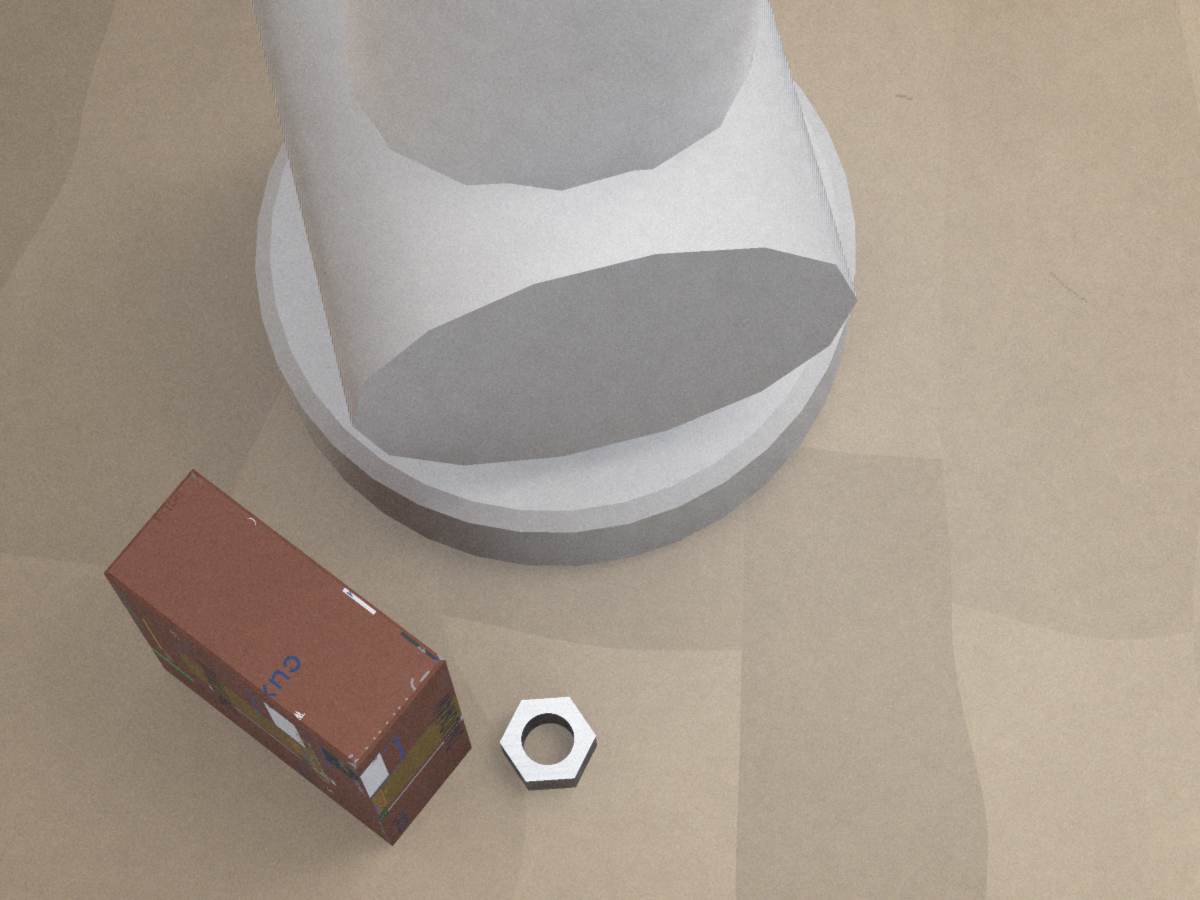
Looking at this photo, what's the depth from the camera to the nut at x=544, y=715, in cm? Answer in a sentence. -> From the lens, the nut at x=544, y=715 is about 73.7 cm away.
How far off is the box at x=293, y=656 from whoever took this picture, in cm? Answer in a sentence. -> Measured from the camera, the box at x=293, y=656 is 66.7 cm away.
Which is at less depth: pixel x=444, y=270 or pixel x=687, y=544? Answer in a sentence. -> The nearer to the camera, of pixel x=444, y=270 and pixel x=687, y=544, is pixel x=444, y=270.
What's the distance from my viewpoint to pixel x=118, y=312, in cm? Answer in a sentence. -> Pixel x=118, y=312 appears at a camera distance of 78.1 cm.
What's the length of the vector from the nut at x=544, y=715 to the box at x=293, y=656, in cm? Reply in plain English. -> Straight-line distance, the nut at x=544, y=715 to the box at x=293, y=656: 8.9 cm.
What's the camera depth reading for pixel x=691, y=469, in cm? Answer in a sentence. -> From the viewpoint of this photo, pixel x=691, y=469 is 72.7 cm away.
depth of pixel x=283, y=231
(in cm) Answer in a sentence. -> The estimated depth of pixel x=283, y=231 from the camera is 74.8 cm.
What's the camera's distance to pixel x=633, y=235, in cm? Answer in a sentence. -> By my estimate, pixel x=633, y=235 is 61.2 cm from the camera.
